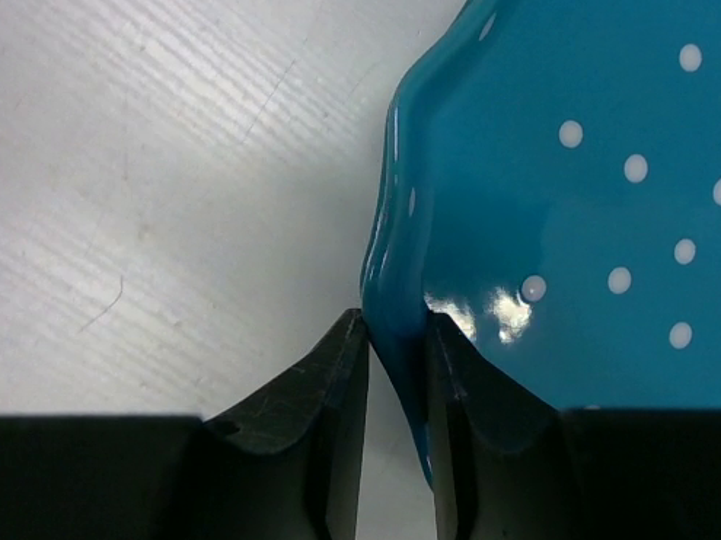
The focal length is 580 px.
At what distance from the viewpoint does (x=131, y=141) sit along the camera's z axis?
0.166 meters

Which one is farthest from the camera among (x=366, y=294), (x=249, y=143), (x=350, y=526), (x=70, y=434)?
(x=249, y=143)

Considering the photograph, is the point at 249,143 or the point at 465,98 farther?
the point at 249,143

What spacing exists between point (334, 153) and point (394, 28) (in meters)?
0.042

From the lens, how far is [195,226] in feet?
0.563

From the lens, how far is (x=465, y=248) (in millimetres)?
153

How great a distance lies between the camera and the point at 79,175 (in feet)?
0.544

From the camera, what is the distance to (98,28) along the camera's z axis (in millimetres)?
160

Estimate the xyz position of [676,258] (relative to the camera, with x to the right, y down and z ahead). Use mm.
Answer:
(91, -3, 159)

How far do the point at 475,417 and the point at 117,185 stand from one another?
5.16 inches

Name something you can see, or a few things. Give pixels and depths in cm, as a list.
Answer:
- teal plate (634, 173): 15.5 cm

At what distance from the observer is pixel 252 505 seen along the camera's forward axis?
49 mm

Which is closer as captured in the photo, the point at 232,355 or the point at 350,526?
the point at 350,526

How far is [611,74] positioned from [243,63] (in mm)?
103

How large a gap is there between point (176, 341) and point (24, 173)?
0.063 meters

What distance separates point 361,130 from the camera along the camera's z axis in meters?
0.173

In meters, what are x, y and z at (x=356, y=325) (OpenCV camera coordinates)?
(-0.001, 0.012, 0.129)

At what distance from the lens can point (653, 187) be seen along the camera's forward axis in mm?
156
